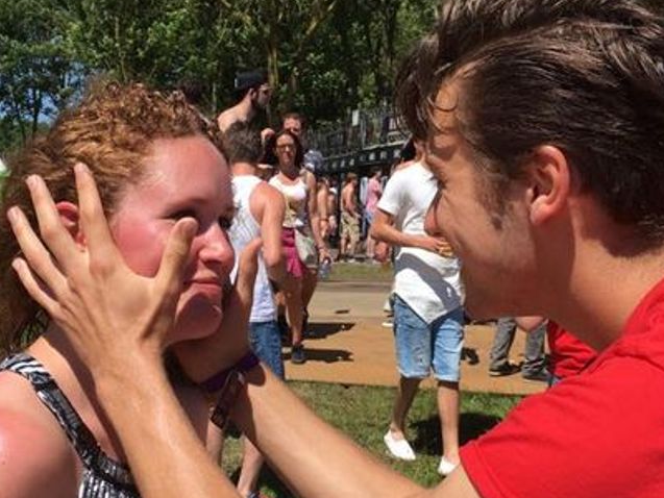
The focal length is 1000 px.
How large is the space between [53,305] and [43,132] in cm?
50

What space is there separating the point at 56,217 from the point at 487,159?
64 centimetres

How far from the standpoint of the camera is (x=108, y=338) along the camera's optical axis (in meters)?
1.43

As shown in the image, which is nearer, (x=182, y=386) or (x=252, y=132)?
(x=182, y=386)

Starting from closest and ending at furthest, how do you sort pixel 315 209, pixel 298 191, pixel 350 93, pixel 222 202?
pixel 222 202 < pixel 298 191 < pixel 315 209 < pixel 350 93

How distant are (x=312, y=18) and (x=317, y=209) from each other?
1393 cm

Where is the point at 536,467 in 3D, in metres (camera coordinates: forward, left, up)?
(1.21, -0.25, -0.26)

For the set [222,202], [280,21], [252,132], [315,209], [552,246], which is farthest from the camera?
[280,21]

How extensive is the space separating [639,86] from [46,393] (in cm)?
98

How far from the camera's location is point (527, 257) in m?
1.47

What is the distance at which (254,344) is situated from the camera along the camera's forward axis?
500 cm

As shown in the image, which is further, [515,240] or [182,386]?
[182,386]

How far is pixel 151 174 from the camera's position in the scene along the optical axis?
1.71 m

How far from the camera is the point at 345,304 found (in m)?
11.5

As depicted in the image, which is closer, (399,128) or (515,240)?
(515,240)

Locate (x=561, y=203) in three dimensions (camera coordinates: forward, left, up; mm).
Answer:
(1401, -322, 64)

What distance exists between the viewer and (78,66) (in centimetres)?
3372

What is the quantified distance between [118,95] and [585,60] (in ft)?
2.92

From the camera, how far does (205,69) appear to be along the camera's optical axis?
28.9 meters

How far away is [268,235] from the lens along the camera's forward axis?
17.2 ft

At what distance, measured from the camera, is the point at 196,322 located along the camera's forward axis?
1663mm

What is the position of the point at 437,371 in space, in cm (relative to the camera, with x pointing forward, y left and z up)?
(550, -58, -67)

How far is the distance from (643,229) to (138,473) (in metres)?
0.80
